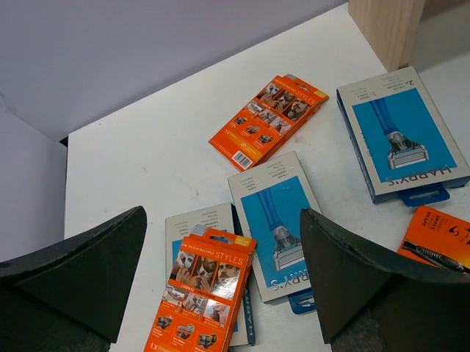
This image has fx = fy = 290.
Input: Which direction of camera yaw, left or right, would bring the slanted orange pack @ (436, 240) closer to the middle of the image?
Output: right
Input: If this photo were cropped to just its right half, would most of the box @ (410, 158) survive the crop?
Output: yes
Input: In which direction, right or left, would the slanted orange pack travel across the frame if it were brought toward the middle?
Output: left
